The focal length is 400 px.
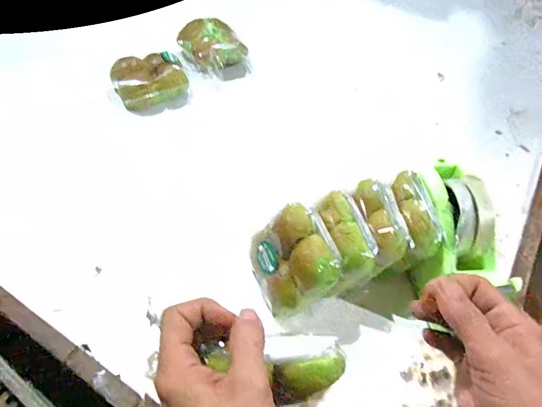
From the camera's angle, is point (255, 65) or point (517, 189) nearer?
point (517, 189)

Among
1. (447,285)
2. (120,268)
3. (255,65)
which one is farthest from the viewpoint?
(255,65)

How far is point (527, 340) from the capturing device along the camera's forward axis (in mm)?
246

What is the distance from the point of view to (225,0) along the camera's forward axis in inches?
33.29

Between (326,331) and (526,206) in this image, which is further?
(526,206)

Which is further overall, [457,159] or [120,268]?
[457,159]

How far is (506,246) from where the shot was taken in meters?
0.528

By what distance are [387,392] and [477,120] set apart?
1.665ft

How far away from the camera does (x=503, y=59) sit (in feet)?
2.630

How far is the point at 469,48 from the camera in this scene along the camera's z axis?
2.658 feet

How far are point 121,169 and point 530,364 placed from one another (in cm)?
54.0

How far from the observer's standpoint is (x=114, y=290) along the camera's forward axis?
0.456 metres

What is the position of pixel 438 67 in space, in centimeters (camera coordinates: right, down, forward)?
(32.4, -26.4, 77.3)

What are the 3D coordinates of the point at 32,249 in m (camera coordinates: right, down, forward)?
(-0.289, 0.056, 0.483)

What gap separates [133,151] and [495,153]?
0.580m

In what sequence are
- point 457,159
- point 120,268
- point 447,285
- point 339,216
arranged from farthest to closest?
point 457,159 > point 120,268 > point 339,216 > point 447,285

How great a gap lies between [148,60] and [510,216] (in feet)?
1.993

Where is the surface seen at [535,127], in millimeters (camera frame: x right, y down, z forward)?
(454, -130, 685)

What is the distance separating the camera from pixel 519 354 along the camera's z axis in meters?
0.235

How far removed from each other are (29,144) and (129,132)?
0.479 ft

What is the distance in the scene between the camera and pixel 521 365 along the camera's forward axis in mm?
230

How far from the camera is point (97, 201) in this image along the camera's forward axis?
0.553 m

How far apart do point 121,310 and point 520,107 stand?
726 mm
